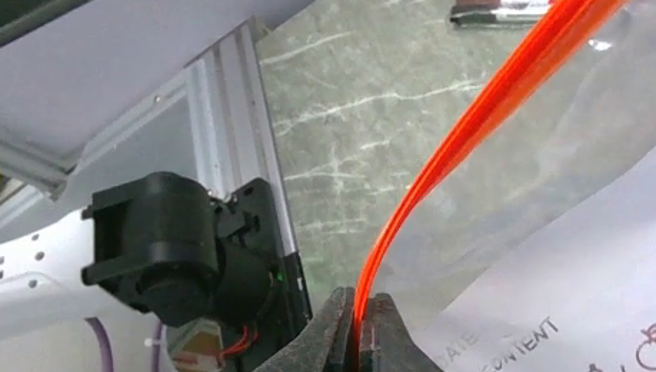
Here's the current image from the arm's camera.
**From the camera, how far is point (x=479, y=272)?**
about 5 in

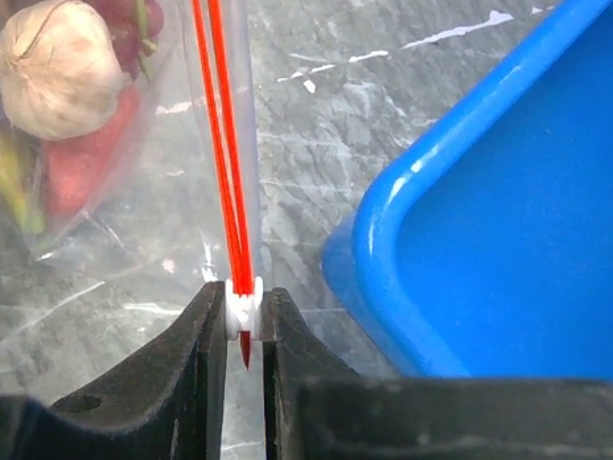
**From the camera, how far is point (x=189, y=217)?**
about 13 in

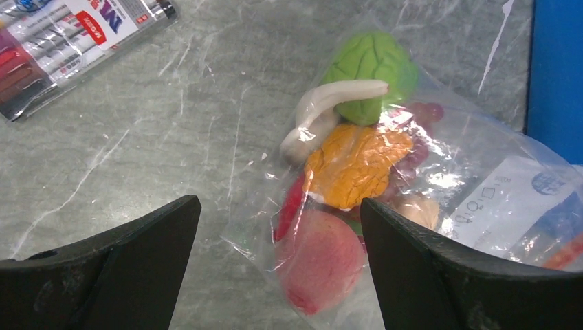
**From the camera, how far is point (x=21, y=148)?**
about 9 in

